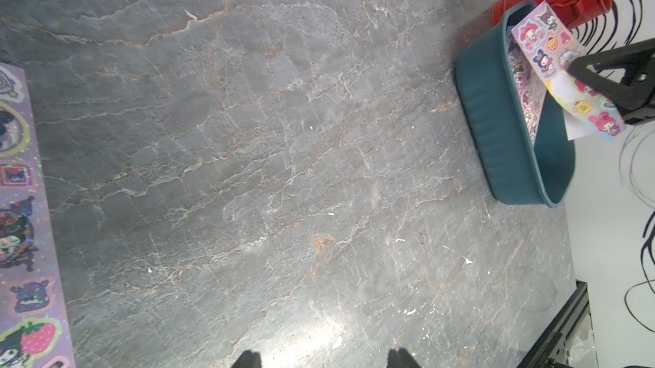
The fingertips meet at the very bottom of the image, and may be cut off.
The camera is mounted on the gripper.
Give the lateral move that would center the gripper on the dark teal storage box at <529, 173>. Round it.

right 26 cm

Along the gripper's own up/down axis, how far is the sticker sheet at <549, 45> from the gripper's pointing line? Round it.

up 12 cm

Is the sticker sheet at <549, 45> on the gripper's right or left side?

right

